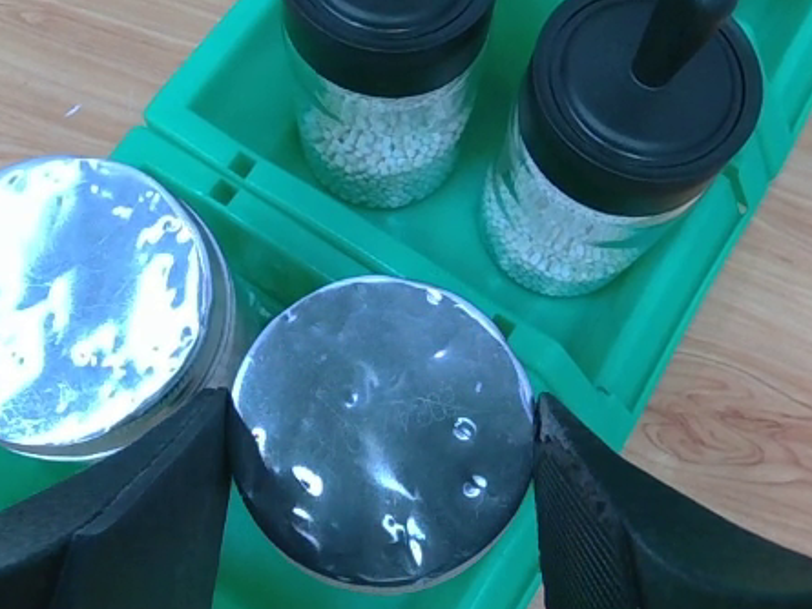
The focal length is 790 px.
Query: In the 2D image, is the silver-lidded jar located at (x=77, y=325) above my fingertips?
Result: Yes.
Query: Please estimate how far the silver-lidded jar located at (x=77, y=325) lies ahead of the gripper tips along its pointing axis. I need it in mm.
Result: 7 millimeters or so.
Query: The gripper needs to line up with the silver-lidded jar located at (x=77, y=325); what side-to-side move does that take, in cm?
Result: 5.4 centimeters to the left, roughly.
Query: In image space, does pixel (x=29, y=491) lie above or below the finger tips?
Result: Pixel (x=29, y=491) appears below the finger tips in the picture.
